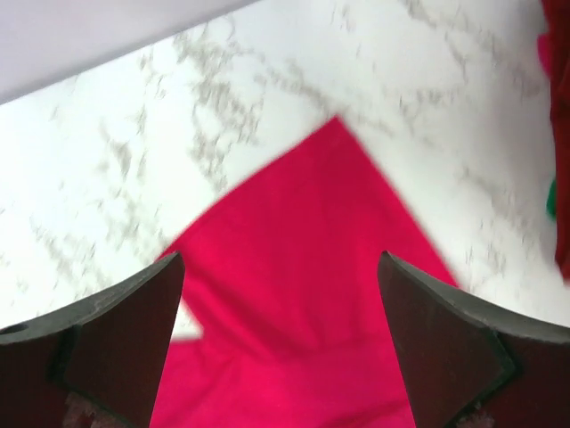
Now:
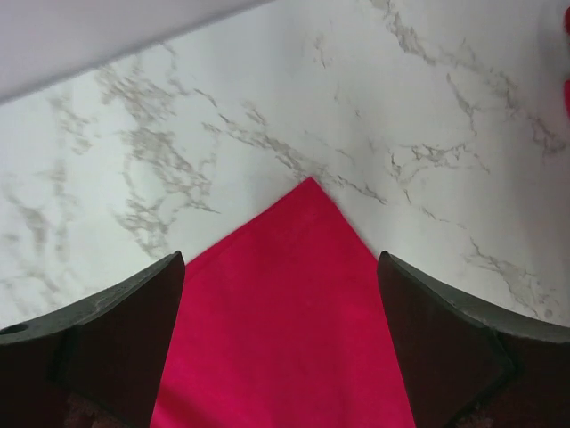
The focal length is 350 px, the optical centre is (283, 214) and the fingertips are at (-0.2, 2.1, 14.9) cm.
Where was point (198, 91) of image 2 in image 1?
[251, 51]
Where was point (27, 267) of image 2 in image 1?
[114, 190]
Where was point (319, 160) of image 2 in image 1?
[343, 102]
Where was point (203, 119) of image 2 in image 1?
[254, 73]
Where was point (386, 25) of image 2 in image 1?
out of view
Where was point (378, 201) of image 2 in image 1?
[389, 134]
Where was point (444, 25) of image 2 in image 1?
out of view
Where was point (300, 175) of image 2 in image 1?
[328, 114]
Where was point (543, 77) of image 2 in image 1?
[522, 34]
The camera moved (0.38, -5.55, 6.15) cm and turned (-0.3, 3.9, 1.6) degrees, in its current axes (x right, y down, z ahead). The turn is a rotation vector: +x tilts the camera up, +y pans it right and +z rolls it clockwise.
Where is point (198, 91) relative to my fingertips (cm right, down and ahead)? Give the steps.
Same point in image 1: (251, 51)
Lens distortion: small
Without the rotation = (251, 51) rotated by (0.3, -3.9, -1.6) degrees = (222, 49)
Disparity in y = 49 − 91 = -42 px
Pixels from centre = 49 − 214 = -165 px
Depth = (focal length × move down − pixels from centre × move ahead) / disparity = (350 × (-5.55) − (-165) × 6.15) / (-42) = (-1942.5 − (-1014.75)) / (-42) = -927.75 / (-42) = 22.1 cm
Right of the camera = (x − centre x) × depth / focal length = (198 − 283) × 22.1 / 350 = -5.4 cm
Down from the camera = (y − centre y) × depth / focal length = (91 − 214) × 22.1 / 350 = -7.8 cm
Offset = (right, down, depth) − fingertips = (-5.4, -7.8, 22.1) − (-0.2, 2.1, 14.9) = (-5.2, -9.9, 7.2) cm
Between the fingers? no
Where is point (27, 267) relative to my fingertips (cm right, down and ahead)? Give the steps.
Same point in image 1: (114, 190)
Lens distortion: small
Without the rotation = (114, 190) rotated by (0.3, -3.9, -1.6) degrees = (83, 192)
Disparity in y = 192 − 267 = -75 px
Pixels from centre = 192 − 214 = -22 px
Depth = (focal length × move down − pixels from centre × move ahead) / disparity = (350 × (-5.55) − (-22) × 6.15) / (-75) = (-1942.5 − (-135.3)) / (-75) = -1807.2 / (-75) = 24.1 cm
Right of the camera ≈ -18.0 cm
Down from the camera ≈ 3.7 cm
Offset = (right, down, depth) − fingertips = (-18.0, 3.7, 24.1) − (-0.2, 2.1, 14.9) = (-17.8, 1.6, 9.2) cm
Between the fingers? no
